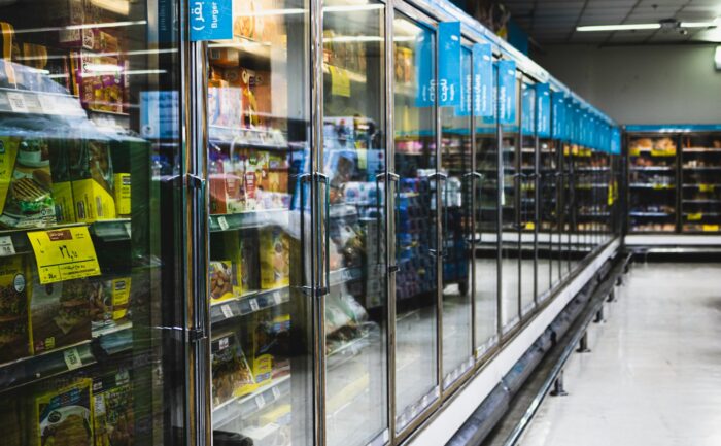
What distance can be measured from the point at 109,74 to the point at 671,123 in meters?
16.4

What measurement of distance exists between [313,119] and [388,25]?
864 mm

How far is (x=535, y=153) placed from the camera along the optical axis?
728cm

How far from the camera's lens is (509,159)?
6266 mm

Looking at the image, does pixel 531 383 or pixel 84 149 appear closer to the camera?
pixel 84 149

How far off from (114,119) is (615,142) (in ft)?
46.7

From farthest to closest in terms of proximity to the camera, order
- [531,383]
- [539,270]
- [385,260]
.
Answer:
[539,270], [531,383], [385,260]

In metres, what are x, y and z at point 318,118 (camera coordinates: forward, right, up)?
(2.60, -0.13, 0.33)

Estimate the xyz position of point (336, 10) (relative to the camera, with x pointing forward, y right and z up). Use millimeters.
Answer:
(3262, -97, 847)

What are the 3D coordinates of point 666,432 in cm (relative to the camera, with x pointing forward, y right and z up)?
(505, 190, -129)

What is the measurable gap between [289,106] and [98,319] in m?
1.18

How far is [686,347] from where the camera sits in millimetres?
7648

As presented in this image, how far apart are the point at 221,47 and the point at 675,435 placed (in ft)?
12.4

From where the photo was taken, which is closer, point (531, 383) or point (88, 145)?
point (88, 145)

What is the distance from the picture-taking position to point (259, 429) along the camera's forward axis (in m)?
2.74

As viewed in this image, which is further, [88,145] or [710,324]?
[710,324]

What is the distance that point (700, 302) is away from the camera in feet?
34.6

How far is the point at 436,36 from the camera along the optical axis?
402cm

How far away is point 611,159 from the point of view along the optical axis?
14.8 m

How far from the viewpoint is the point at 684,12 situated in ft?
44.7

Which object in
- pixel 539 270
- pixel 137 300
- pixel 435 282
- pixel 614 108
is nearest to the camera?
pixel 137 300

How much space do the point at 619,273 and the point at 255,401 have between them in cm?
1008

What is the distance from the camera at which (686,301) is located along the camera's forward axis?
10648 millimetres
